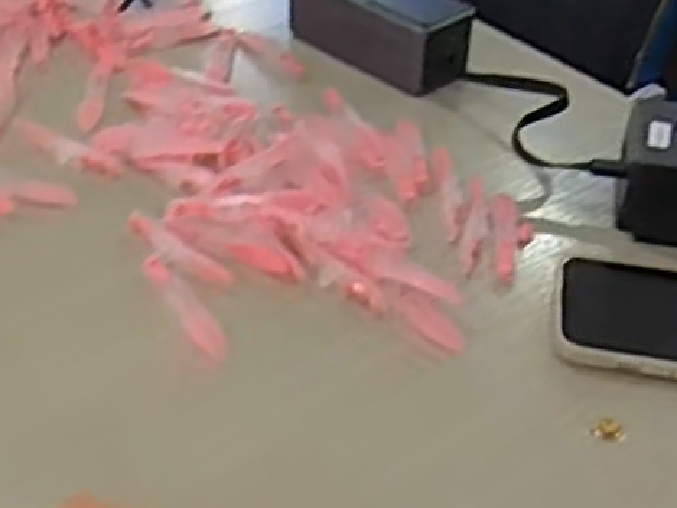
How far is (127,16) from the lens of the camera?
2.337ft

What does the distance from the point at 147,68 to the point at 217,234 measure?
0.193 m

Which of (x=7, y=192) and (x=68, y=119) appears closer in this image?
(x=7, y=192)

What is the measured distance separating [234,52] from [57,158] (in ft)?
0.521

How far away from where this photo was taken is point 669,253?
539 millimetres

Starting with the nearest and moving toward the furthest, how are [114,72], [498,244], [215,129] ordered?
1. [498,244]
2. [215,129]
3. [114,72]

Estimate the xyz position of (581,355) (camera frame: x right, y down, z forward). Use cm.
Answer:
(10.8, 4.5, 46.4)

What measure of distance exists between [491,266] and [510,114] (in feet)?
0.435

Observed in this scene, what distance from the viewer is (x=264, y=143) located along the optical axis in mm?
603

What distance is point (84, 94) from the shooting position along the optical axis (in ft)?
2.121

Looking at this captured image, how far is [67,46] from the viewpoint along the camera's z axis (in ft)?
2.250

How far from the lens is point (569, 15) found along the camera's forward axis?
1672 millimetres

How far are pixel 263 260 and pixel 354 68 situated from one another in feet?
0.712

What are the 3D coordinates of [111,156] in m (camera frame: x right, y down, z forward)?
(-0.129, -0.055, 0.588)

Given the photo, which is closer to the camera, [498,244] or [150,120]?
[498,244]

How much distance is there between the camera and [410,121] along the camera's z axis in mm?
631

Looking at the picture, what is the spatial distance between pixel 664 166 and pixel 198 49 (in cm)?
32.6

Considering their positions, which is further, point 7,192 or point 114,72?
point 114,72

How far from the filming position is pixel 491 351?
476 mm

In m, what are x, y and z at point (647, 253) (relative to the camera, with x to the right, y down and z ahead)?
(0.159, 0.000, 0.540)

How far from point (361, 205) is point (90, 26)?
0.269 m

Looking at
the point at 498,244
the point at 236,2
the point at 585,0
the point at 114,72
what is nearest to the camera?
the point at 498,244

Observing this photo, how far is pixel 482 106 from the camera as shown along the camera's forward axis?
632 mm
